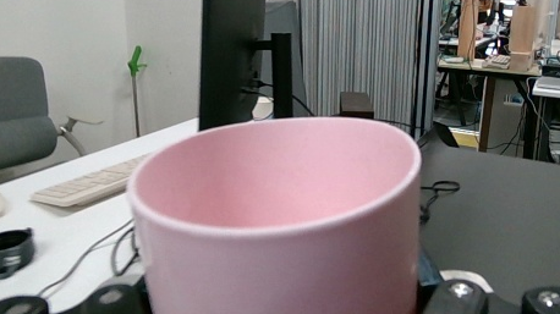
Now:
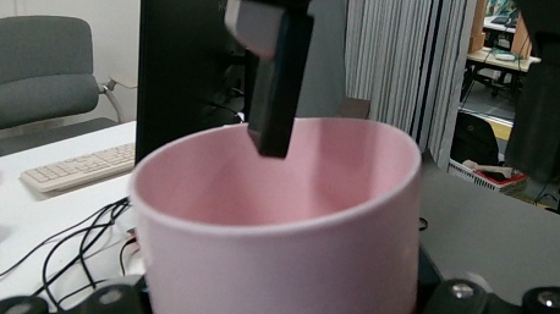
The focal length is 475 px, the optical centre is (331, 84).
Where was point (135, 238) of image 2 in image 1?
hidden
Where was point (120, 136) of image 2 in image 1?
[126, 151]
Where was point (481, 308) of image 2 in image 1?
on the gripper
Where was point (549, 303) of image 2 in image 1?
on the gripper
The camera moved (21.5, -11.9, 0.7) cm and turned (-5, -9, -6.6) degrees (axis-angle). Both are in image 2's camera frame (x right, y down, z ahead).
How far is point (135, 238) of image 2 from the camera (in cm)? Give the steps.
Same point in image 1: hidden, so can't triangulate
Depth by eye ≈ 82.2 cm
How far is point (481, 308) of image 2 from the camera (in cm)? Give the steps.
Same point in image 1: it moves with the camera, so can't triangulate
Depth by eye ≈ 10.4 cm
